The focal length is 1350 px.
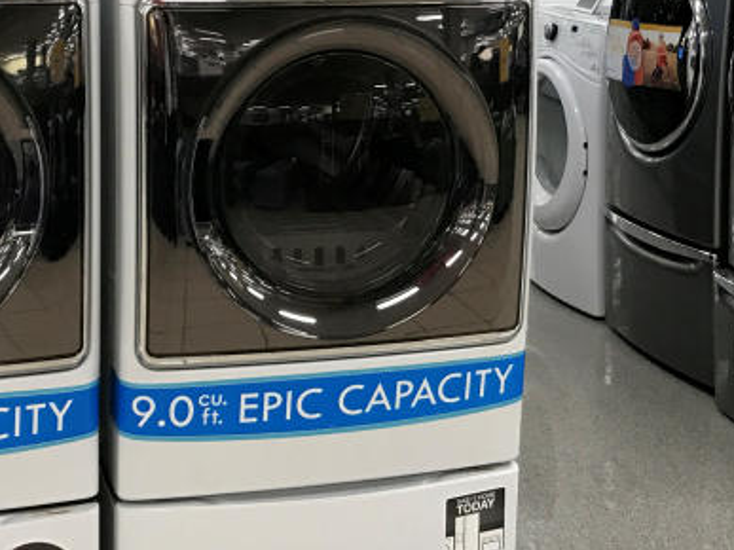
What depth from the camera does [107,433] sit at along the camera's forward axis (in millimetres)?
2288

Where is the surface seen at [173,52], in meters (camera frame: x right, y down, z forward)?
(-0.29, -0.34, 2.02)

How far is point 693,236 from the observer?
3.85 m

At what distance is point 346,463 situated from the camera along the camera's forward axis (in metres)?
2.30

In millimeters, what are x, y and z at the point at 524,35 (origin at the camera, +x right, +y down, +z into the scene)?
(260, -397, 2230)

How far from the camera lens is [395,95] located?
219 cm

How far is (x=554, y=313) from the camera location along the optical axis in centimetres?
454

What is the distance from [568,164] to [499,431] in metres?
2.16

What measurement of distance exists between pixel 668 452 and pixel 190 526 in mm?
1594

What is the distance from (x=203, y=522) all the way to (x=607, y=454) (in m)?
1.46

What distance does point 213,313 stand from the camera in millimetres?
2136

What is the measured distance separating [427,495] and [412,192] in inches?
20.6

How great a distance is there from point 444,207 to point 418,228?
0.18ft

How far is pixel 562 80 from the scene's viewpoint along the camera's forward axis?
4.42 m

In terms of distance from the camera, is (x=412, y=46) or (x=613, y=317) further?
(x=613, y=317)

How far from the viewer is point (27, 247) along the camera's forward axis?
6.71 feet

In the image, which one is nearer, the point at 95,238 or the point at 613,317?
the point at 95,238

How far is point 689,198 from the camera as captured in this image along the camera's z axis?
3.83 metres

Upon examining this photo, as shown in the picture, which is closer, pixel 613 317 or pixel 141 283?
pixel 141 283

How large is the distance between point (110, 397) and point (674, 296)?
2.14 meters

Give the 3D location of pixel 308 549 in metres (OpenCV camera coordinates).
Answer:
(-0.10, 0.45, 2.31)
